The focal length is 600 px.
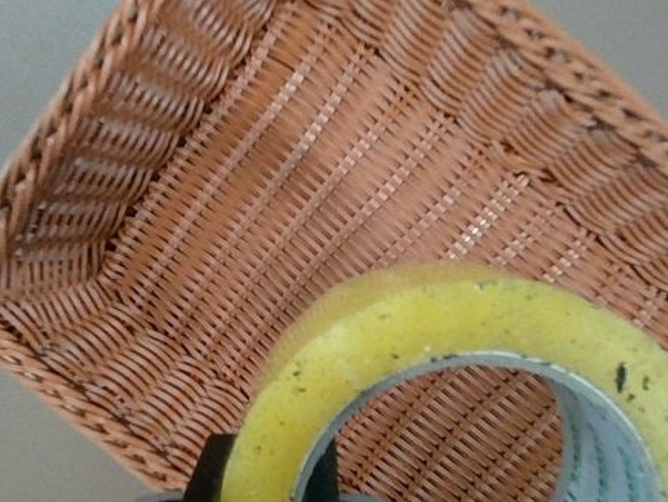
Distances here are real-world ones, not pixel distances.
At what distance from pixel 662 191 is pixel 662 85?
7.4 centimetres

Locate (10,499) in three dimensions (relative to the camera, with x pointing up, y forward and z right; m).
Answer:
(-0.141, 0.323, -0.183)

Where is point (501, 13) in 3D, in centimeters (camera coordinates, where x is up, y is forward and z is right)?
(8.9, 22.8, 6.2)

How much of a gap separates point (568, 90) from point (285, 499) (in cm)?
18.5

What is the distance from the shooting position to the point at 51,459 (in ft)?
1.048

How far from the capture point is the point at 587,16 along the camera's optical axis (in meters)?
0.287

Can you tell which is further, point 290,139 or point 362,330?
point 290,139

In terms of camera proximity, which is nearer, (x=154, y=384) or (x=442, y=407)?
(x=154, y=384)

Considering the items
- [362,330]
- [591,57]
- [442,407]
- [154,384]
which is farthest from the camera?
[442,407]

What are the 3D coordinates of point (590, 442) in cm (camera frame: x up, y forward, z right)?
(-5.1, 16.1, 6.8)

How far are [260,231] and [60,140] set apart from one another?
101mm

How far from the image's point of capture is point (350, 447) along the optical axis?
0.306m

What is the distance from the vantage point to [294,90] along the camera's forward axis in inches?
11.30

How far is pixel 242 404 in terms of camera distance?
0.989ft

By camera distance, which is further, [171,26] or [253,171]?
[253,171]

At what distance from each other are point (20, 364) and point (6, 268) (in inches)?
1.66

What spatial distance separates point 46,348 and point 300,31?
0.187 meters

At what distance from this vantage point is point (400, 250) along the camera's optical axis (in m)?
0.293

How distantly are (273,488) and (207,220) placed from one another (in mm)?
190

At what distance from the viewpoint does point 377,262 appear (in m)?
0.294

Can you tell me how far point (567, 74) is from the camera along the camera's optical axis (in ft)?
0.753

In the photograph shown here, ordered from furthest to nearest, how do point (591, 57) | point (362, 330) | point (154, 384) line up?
point (154, 384) → point (591, 57) → point (362, 330)

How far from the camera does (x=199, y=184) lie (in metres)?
0.294
